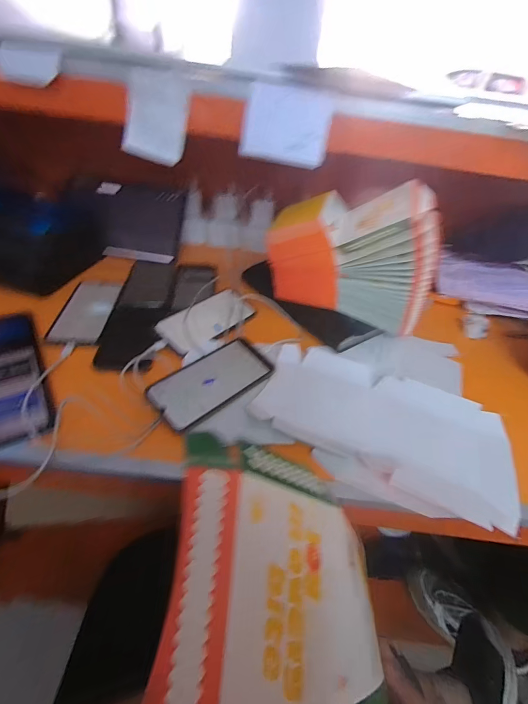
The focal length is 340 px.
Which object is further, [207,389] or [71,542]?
[71,542]

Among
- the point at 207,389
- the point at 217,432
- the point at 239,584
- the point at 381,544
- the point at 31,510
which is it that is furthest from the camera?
the point at 381,544

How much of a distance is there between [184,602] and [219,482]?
5.5 centimetres

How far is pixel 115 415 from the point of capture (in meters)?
0.468

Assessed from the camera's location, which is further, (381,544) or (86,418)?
(381,544)

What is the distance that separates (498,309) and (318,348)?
0.391 meters

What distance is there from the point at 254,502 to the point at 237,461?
0.084 feet

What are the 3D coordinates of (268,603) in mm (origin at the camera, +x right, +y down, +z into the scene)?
(2, 132, 177)

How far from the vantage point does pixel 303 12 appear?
708 mm

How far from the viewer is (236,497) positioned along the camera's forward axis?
19.0 centimetres

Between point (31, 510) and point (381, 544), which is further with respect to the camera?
point (381, 544)

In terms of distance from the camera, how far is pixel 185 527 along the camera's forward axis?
0.168 meters

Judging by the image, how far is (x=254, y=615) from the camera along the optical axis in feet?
0.553

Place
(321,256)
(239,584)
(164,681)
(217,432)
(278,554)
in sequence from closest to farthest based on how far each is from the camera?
1. (164,681)
2. (239,584)
3. (278,554)
4. (217,432)
5. (321,256)

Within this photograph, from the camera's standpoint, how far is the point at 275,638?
17.3 centimetres

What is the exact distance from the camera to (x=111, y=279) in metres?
0.622

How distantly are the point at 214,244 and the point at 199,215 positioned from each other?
6.7cm

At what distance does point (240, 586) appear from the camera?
0.170m

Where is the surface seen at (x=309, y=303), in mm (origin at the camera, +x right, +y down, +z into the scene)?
(76, -80, 562)

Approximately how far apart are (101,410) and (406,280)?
465mm

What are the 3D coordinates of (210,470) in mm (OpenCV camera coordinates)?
(-30, 67, 190)

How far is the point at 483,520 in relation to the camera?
13.58 inches

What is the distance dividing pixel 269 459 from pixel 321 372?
0.271 meters
